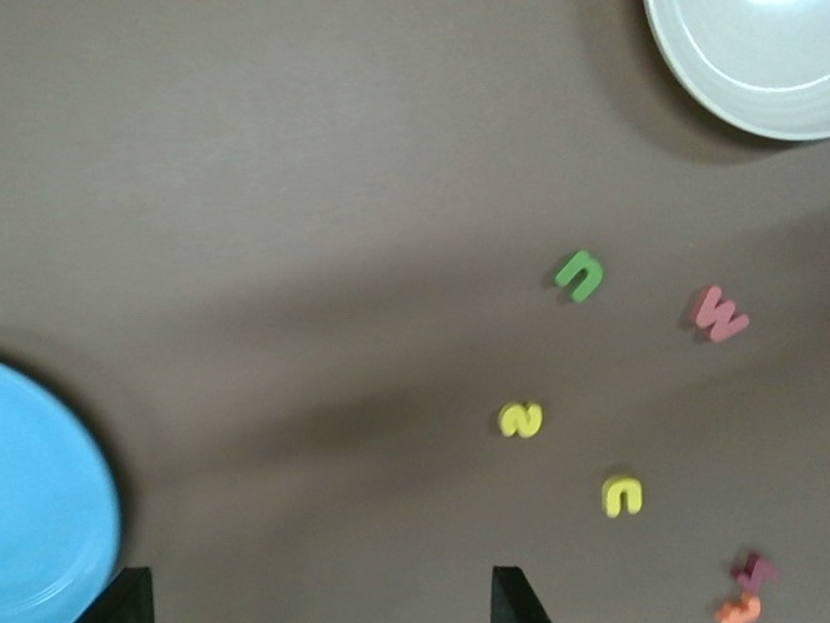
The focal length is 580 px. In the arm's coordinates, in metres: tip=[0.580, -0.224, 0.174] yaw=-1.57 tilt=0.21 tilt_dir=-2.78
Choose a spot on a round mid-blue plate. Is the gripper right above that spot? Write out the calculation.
Round mid-blue plate: at (2, 525)
Going straight down, the gripper lands at: (319, 383)
Error right in the image: about -0.192 m
Error up in the image: about -0.077 m
Image right, in the arm's axes = (cos(yaw), sin(yaw)) = (cos(-1.57), sin(-1.57)) = (0.001, -1.000)
Image up, in the arm's axes = (-sin(yaw), cos(yaw)) = (1.000, 0.001)
Move = error right * image right + error up * image up = -0.192 * (0.001, -1.000) + (-0.077) * (1.000, 0.001) = (-0.077, 0.192) m
Goal = tip + move = (0.580, -0.224) + (-0.077, 0.192) = (0.503, -0.032) m
Distance to move = sqrt((-0.077)^2 + 0.192^2) = 0.207 m
Lined up (within 0.02 m)? 0.207 >= 0.02, so no
